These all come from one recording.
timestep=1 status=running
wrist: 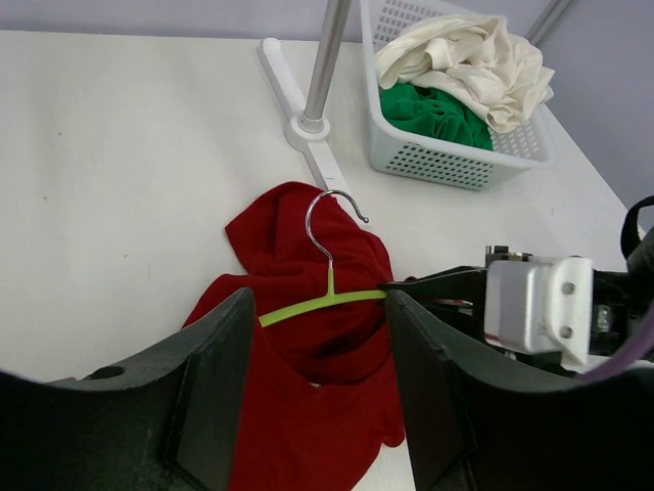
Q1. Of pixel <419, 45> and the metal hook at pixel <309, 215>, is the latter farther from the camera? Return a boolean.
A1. false

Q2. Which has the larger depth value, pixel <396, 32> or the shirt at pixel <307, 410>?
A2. pixel <396, 32>

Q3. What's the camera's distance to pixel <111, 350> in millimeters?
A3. 359 mm

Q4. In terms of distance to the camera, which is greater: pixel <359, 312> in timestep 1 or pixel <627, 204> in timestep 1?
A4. pixel <627, 204> in timestep 1

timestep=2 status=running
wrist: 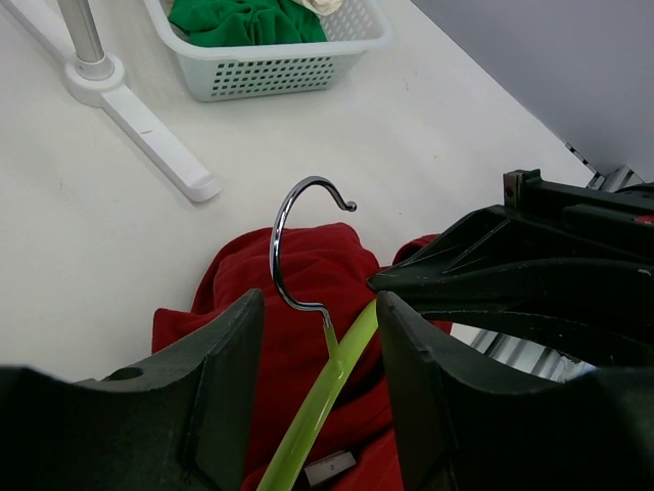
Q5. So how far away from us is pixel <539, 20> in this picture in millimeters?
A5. 646 mm

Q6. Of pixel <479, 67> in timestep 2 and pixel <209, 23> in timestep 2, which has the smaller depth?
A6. pixel <209, 23> in timestep 2

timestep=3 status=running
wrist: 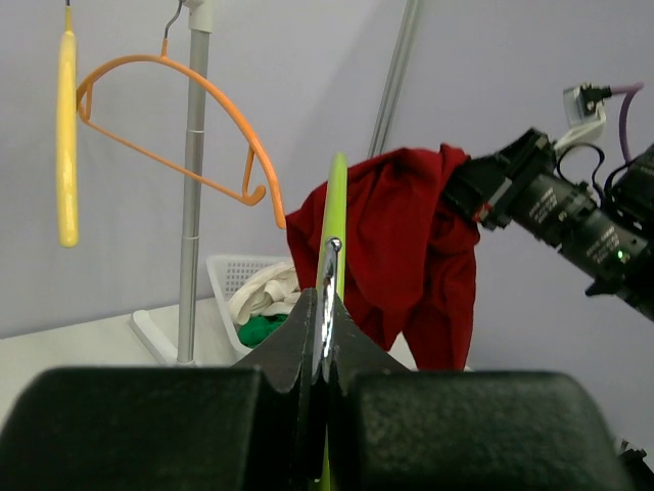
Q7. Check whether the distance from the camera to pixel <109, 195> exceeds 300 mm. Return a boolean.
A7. true

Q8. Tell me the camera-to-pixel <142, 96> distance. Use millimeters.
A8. 636 mm

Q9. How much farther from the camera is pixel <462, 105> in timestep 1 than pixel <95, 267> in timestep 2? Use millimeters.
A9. 184 mm

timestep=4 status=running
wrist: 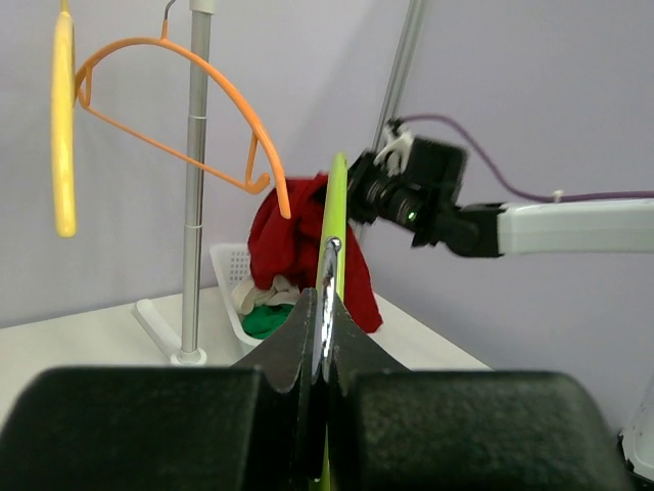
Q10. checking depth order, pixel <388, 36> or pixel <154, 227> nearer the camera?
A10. pixel <154, 227>

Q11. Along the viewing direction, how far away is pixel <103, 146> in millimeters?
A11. 622 mm

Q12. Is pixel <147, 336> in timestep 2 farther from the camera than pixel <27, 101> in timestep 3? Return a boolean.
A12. false

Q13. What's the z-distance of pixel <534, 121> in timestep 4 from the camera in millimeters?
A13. 784 mm

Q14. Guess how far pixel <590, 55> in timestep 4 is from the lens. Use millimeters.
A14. 704 mm

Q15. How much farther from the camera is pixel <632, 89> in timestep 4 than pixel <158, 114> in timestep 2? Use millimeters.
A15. 228 mm

